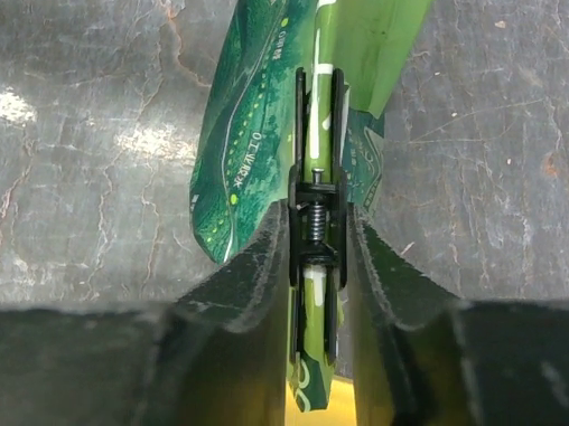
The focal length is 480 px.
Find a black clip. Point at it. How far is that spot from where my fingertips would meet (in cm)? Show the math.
Where the fingertips would meet: pixel (320, 216), depth ≈ 14.9 cm
Black clip: pixel (317, 201), depth ≈ 14.0 cm
Forward = object depth - fingertip depth = 14.0 - 14.9 = -0.9 cm
Right of the fingertips ≈ -0.1 cm
Down from the fingertips ≈ -0.5 cm
Distance = √(forward² + right² + down²) = √((-0.9)² + (-0.1)² + (-0.5)²) = 1.0 cm
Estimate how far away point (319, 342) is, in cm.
13.5
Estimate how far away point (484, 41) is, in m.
0.400
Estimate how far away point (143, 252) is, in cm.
31.4
